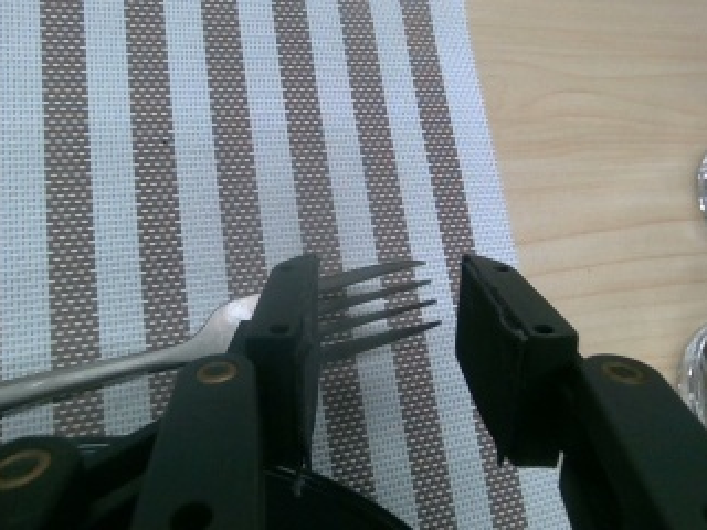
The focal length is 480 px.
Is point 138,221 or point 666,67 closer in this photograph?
point 138,221

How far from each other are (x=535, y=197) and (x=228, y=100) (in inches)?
4.27

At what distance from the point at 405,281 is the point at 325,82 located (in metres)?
0.070

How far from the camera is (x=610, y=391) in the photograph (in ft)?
0.217

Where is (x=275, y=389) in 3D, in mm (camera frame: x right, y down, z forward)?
(-12, 19, 75)

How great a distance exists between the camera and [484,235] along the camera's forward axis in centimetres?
16.1

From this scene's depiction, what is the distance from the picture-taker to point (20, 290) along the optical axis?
121 mm

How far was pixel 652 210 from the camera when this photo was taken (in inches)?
7.19

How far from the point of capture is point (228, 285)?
135mm

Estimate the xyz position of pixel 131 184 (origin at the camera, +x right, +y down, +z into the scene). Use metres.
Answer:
(-0.063, -0.023, 0.134)

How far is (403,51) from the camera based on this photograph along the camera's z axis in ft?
0.548

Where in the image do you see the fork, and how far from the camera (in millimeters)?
(206, 336), 131 millimeters

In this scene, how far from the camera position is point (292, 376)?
74 mm

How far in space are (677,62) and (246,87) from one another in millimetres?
181

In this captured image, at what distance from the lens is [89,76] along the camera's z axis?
137mm

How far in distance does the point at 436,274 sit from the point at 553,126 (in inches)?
3.01

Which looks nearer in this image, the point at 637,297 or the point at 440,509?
the point at 440,509

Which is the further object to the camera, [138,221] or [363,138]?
[363,138]
